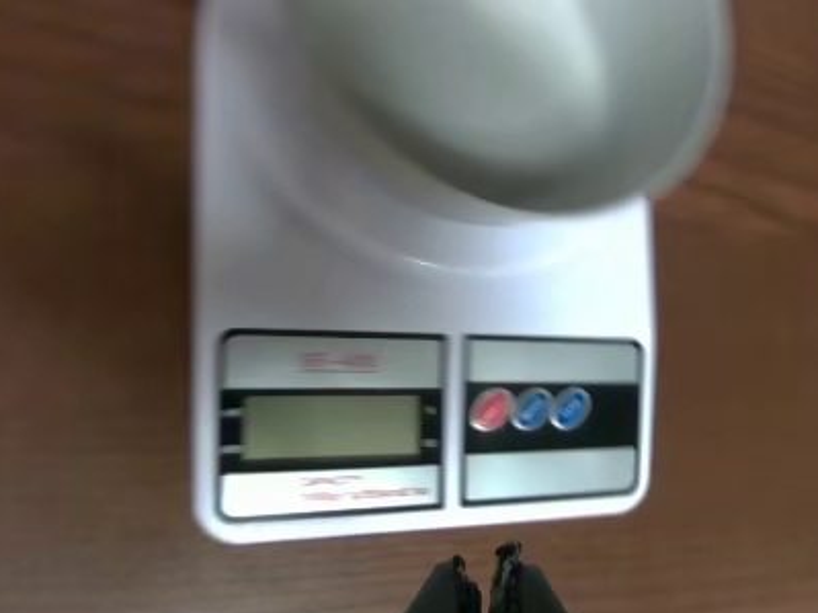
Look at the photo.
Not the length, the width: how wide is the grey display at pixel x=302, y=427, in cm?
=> The true width of the grey display at pixel x=302, y=427 is 1.8 cm.
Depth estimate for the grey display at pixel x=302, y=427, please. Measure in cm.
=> The depth of the grey display at pixel x=302, y=427 is 19.6 cm.
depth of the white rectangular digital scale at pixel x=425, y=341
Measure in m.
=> From the viewpoint of this photo, the white rectangular digital scale at pixel x=425, y=341 is 0.210 m away.
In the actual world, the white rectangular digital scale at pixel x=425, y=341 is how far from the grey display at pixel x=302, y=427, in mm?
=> The actual distance between the white rectangular digital scale at pixel x=425, y=341 and the grey display at pixel x=302, y=427 is close to 46 mm.
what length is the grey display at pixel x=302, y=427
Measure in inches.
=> At its longest, the grey display at pixel x=302, y=427 measures roughly 2.1 in.
